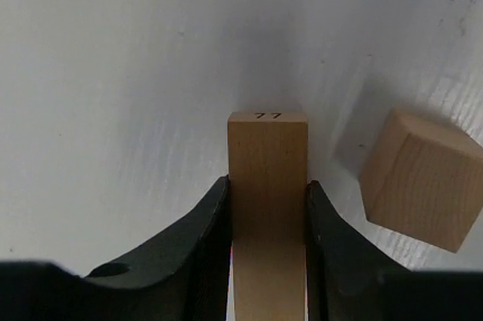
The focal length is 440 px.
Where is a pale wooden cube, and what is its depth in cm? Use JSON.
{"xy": [428, 179], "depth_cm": 12.5}
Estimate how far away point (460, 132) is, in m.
0.145
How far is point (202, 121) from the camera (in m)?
0.153
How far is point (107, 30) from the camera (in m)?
0.146
